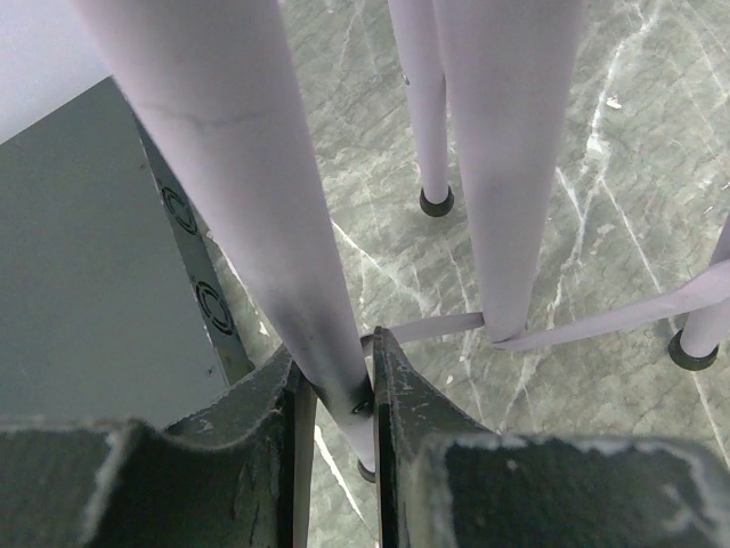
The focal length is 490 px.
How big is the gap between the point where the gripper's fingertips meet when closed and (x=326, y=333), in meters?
0.060

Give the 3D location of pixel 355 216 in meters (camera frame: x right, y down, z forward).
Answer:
(-0.006, -0.037, 0.322)

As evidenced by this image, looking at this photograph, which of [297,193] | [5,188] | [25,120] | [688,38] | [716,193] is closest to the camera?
[297,193]

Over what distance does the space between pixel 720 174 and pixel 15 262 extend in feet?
1.435

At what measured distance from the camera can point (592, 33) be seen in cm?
32.3

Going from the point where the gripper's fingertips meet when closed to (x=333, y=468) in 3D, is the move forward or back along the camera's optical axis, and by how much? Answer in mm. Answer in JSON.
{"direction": "forward", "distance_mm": 120}

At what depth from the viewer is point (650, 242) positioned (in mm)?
265

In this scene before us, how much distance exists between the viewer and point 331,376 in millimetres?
104

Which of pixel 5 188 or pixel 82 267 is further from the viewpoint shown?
pixel 5 188

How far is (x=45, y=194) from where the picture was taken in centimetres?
34.4

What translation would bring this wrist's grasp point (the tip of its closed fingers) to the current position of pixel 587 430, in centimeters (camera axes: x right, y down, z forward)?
(11.5, 5.9, 9.2)

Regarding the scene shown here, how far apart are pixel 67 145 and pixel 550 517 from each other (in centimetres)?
41.0

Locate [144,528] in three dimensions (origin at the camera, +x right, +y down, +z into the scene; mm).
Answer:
(-16, 18, 35)

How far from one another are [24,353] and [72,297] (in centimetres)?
4.3

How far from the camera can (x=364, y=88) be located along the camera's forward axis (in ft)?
1.176

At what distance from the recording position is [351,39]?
0.380 m

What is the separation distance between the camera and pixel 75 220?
1.073 feet

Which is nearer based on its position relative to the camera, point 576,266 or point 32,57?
point 576,266

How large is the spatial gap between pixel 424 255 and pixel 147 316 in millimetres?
166

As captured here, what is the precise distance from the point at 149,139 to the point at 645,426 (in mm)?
357

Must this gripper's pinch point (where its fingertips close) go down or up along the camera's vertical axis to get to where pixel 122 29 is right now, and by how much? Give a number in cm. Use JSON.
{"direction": "up", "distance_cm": 4.0}

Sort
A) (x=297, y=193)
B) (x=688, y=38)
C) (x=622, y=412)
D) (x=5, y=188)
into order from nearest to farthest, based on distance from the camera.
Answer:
(x=297, y=193) → (x=622, y=412) → (x=688, y=38) → (x=5, y=188)

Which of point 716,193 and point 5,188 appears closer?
point 716,193

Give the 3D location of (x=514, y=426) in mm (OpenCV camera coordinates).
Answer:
(77, 78, 251)

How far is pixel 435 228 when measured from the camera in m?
0.303

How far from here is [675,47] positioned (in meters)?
0.303

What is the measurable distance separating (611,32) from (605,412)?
0.801 ft
